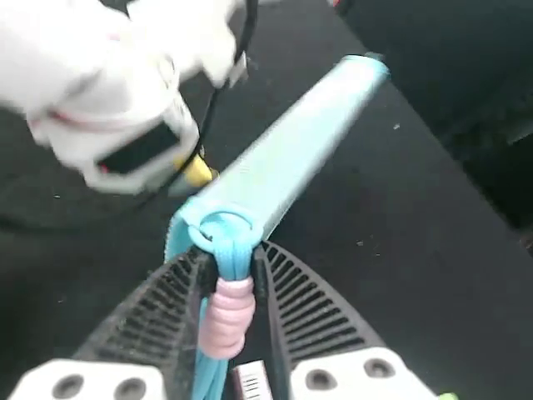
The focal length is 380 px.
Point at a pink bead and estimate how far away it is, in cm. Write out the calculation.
Pixel: (226, 308)
Opposite edges: (206, 309), (250, 323)
Apparent span = sqrt((250 - 206)^2 + (323 - 309)^2) = 46 px
Real span: about 1.6 cm
Depth = focal length * real span / apparent span = 380 * 1.6 / 46 = 13.2 cm
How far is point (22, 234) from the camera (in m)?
0.245
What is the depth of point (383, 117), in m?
0.449
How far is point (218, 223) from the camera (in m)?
0.128
